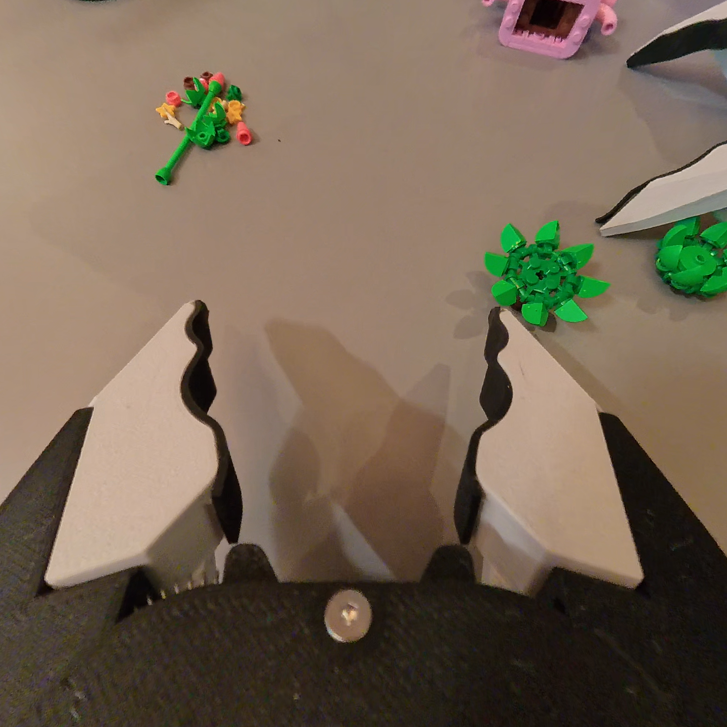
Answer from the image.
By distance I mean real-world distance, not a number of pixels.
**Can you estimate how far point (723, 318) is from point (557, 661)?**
They're about 0.206 m apart.

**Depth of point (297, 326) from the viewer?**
That's 0.174 m.

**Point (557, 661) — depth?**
Approximately 0.049 m.

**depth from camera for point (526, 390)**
About 0.094 m from the camera.

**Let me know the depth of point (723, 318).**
It's 0.186 m away.

